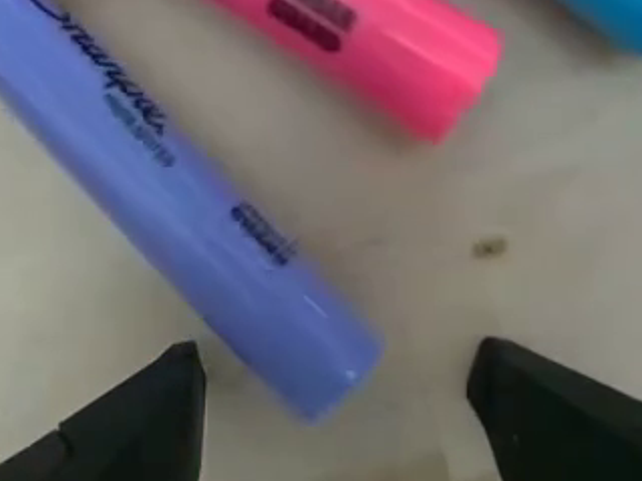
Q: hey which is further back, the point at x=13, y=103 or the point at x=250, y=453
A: The point at x=250, y=453
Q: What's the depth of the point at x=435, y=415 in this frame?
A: 0.111 m
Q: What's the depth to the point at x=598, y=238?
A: 0.105 m
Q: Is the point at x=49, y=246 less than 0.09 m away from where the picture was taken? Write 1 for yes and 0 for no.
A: 0
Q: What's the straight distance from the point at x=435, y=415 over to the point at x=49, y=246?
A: 0.073 m
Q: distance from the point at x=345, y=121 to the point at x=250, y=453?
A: 0.060 m
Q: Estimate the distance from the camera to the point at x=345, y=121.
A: 0.105 m
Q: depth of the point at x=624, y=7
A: 0.091 m
